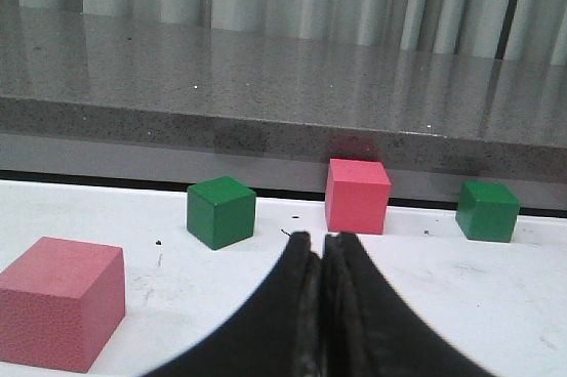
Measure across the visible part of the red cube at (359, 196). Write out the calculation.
Real size ≈ 6.4 cm
Opposite edges: (327, 194), (388, 199)
Size in pixels = √((388 − 327)² + (199 − 194)²) = 61 px
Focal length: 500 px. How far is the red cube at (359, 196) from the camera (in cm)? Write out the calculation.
Distance = focal length × real size / size in pixels = 500 × 6.4 / 61 = 52.5 cm
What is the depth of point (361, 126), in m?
0.576
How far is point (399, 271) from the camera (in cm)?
47.8
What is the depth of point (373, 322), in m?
0.080
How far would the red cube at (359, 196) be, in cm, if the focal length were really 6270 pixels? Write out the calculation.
Distance = focal length × real size / size in pixels = 6270 × 6.4 / 61 = 657.8 cm
